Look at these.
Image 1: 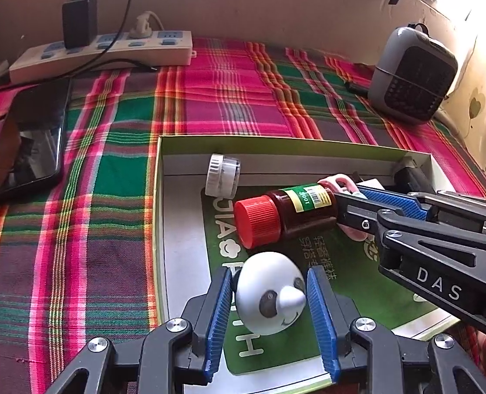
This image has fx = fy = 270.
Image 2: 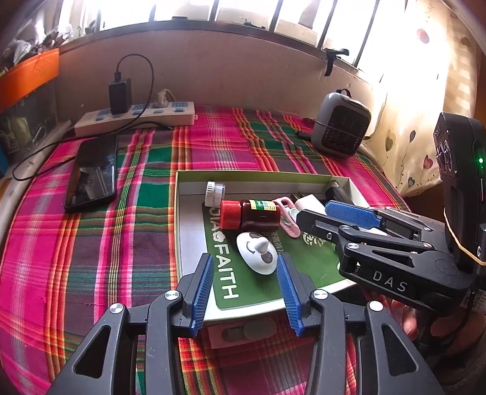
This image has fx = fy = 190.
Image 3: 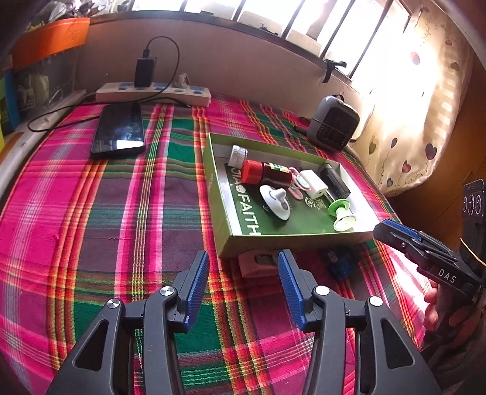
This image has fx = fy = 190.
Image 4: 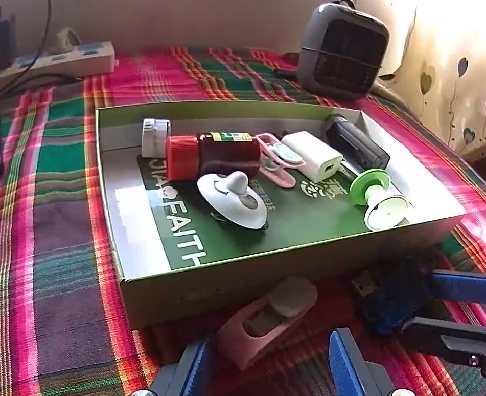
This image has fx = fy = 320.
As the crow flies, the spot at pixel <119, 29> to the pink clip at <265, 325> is 47 cm.
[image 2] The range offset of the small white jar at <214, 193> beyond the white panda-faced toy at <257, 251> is 4 cm.
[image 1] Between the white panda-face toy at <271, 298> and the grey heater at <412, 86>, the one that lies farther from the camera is the grey heater.
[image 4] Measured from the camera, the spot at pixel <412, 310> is 15 cm away.
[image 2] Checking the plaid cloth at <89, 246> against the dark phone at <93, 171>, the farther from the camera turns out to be the dark phone.
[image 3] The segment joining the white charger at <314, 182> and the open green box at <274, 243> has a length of 14 cm.
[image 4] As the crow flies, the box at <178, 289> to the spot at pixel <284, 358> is 6 cm.
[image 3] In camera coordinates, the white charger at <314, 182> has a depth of 25 cm.
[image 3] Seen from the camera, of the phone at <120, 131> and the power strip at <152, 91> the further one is the power strip.
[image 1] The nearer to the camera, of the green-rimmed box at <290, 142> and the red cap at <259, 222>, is the red cap.
